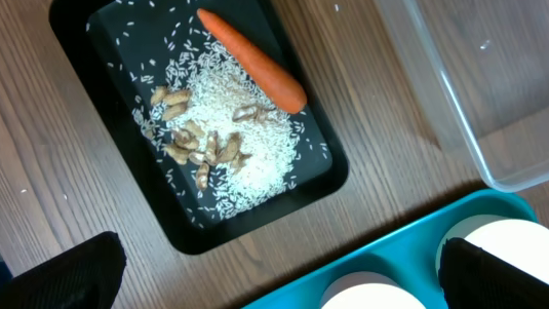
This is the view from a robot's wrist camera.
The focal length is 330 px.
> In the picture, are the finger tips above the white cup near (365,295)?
yes
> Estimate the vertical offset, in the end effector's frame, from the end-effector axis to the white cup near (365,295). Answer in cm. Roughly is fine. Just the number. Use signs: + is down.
+20
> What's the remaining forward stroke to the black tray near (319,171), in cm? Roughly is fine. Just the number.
22
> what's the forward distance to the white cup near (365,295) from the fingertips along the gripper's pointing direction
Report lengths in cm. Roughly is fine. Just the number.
14
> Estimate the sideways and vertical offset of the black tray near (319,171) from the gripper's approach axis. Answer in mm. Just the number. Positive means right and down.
[+38, +116]
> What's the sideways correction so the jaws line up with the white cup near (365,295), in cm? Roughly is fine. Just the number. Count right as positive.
+8
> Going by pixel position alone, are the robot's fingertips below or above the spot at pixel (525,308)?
above
